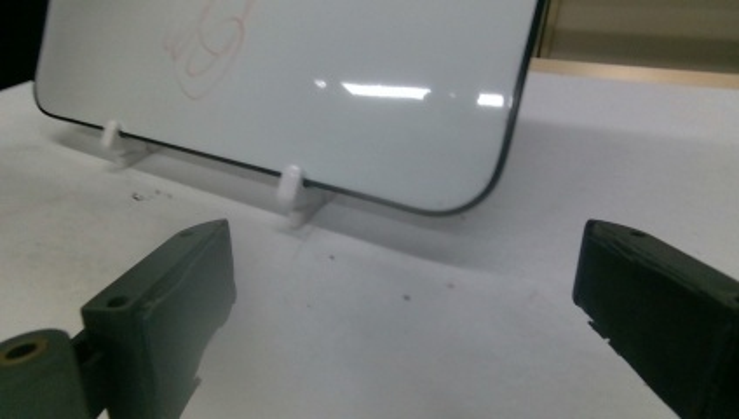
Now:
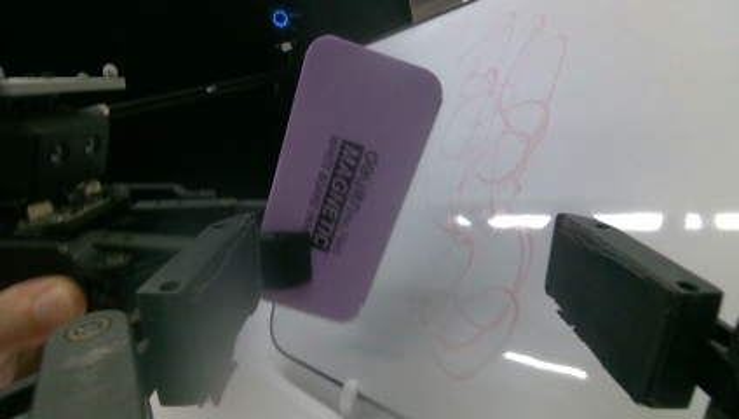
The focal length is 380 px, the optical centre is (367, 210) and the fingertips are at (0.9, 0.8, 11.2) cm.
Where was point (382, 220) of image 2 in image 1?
out of view
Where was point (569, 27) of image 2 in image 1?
out of view
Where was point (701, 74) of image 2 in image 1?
out of view
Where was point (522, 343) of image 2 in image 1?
[243, 61]
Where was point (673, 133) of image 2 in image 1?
out of view
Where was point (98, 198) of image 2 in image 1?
out of view
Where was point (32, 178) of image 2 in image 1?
out of view
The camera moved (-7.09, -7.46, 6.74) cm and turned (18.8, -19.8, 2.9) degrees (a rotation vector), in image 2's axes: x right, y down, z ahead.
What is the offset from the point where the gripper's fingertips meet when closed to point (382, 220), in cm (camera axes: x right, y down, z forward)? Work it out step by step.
Match in image 1: out of view, so can't triangulate
Depth by eye ≈ 14.6 cm
Right of the camera = (x - centre x) · depth / focal length = (382 - 367) · 14.6 / 380 = 0.6 cm
Down from the camera = (y - centre y) · depth / focal length = (220 - 210) · 14.6 / 380 = 0.4 cm
Offset = (right, down, depth) - fingertips = (0.6, 0.4, 14.6) - (0.9, 0.8, 11.2) = (-0.3, -0.4, 3.4) cm
Would the fingertips close on that exact spot? no
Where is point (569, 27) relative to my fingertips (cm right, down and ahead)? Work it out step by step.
Match in image 1: out of view, so can't triangulate
Depth by eye ≈ 22.2 cm
Right of the camera = (x - centre x) · depth / focal length = (569 - 367) · 22.2 / 380 = 11.8 cm
Down from the camera = (y - centre y) · depth / focal length = (27 - 210) · 22.2 / 380 = -10.7 cm
Offset = (right, down, depth) - fingertips = (11.8, -10.7, 22.2) - (0.9, 0.8, 11.2) = (10.9, -11.5, 11.0) cm
Would the fingertips close on that exact spot? no
